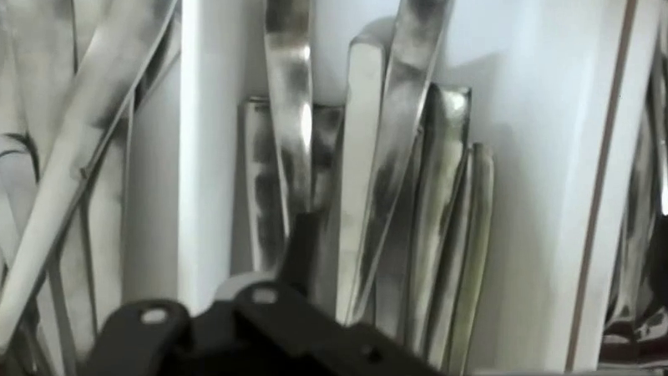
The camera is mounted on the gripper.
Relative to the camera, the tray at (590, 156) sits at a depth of 182 millimeters.
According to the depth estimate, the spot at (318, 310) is 111 millimeters from the camera.
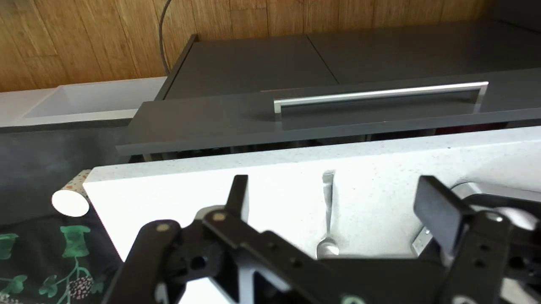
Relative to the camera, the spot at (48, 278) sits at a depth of 840 millimeters.
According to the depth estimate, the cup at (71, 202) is 803 millimeters from the camera.
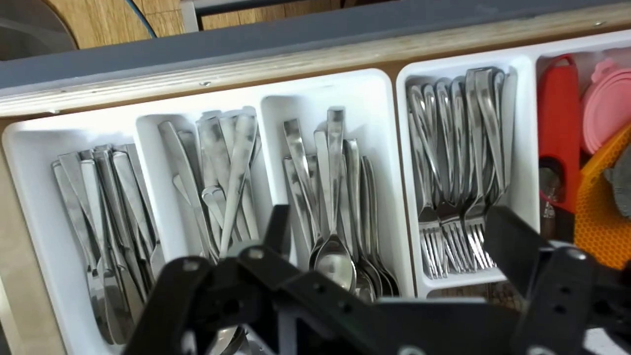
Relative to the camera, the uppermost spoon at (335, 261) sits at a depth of 371 millimeters.
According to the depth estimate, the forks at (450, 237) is 378 millimeters from the camera.
